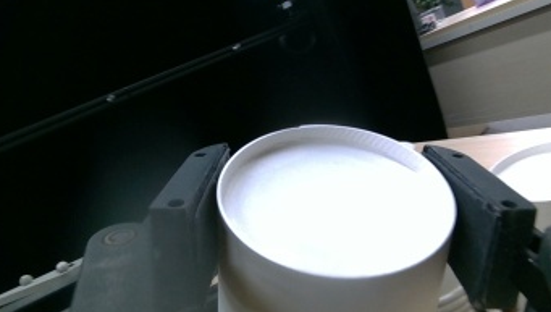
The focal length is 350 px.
more distant: pixel column 479, row 122 or pixel column 29, row 241 ... pixel column 479, row 122
more remote of pixel column 538, row 46 and pixel column 351, row 249 ... pixel column 538, row 46
closer to camera (pixel column 109, row 160 vs pixel column 228, row 257) ... pixel column 228, row 257
